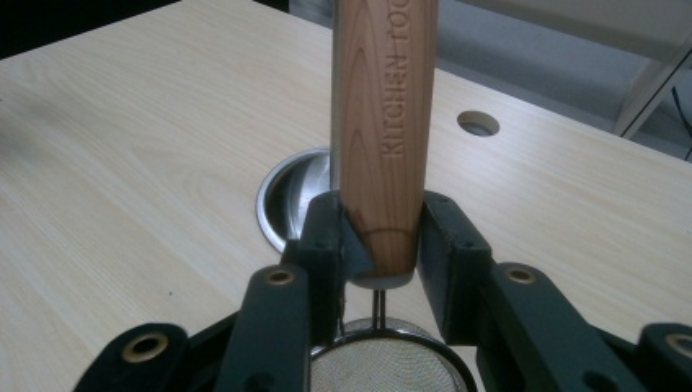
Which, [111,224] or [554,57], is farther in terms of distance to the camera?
[554,57]

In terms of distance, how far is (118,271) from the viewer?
0.898 feet

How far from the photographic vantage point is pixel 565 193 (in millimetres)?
360

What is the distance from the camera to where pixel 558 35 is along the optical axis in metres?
2.52

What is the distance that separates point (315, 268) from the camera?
0.248ft

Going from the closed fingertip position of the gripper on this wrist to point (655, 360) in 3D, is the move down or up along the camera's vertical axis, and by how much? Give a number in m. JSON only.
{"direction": "down", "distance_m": 0.020}

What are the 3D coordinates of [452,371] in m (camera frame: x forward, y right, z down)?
(0.086, 0.026, 0.043)

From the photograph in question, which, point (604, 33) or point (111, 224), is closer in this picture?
point (111, 224)

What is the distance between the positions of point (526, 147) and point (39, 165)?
512mm

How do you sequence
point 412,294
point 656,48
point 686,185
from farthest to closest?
point 656,48
point 686,185
point 412,294

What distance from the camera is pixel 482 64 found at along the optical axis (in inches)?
86.81

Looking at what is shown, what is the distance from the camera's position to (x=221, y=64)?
1.568ft

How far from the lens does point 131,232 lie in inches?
11.69

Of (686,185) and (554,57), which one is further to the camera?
(554,57)

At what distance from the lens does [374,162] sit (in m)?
0.09

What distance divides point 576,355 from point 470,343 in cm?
3.1

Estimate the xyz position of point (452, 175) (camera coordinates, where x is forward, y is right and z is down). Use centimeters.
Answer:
(36.5, 11.1, -2.1)

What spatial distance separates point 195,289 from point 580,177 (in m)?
0.39

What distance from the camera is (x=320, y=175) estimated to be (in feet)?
1.15

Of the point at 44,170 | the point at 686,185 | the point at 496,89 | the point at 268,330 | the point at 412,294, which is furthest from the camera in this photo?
the point at 496,89

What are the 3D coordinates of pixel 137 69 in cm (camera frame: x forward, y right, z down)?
(46.3, -27.2, -16.6)

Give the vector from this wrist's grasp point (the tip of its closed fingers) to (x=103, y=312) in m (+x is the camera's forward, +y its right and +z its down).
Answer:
(0.140, -0.182, 0.077)

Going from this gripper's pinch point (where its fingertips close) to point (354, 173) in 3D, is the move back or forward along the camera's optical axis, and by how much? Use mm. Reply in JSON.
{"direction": "back", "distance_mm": 20}

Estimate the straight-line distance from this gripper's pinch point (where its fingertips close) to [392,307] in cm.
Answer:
17.0

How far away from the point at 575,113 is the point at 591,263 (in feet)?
6.42

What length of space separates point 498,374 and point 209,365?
54 millimetres

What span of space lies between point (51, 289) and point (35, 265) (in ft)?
0.10
